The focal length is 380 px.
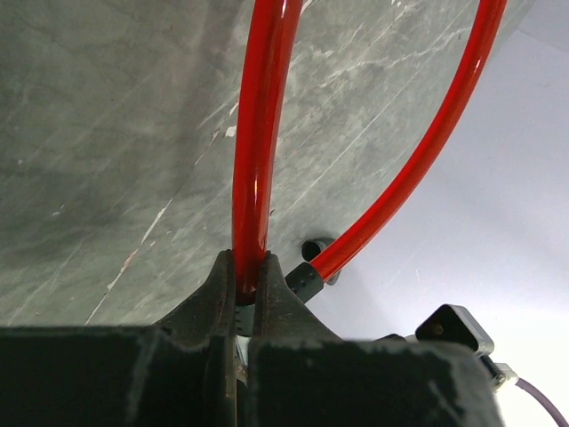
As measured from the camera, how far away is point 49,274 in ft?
0.421

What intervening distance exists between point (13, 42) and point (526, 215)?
31.11 inches

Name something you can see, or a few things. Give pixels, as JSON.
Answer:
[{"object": "red cable", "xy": [259, 133]}]

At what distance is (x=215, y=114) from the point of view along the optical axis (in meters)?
0.146

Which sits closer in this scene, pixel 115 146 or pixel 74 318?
pixel 115 146

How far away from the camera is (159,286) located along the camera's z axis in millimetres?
204

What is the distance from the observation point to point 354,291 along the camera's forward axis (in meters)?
0.773

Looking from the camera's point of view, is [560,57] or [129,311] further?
[560,57]

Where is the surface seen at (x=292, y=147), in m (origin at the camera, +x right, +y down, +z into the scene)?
(0.004, -0.039, 0.225)

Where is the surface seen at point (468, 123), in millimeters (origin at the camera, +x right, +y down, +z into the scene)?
(349, -171, 739)

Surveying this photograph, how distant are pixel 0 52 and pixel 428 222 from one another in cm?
74.8

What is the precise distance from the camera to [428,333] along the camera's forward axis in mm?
306

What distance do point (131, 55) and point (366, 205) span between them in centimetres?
54.3

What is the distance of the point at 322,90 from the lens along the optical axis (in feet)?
0.683

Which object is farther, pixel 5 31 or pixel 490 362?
pixel 490 362

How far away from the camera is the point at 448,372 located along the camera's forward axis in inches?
1.28

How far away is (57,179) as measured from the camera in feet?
0.348

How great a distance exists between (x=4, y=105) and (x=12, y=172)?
1.9cm
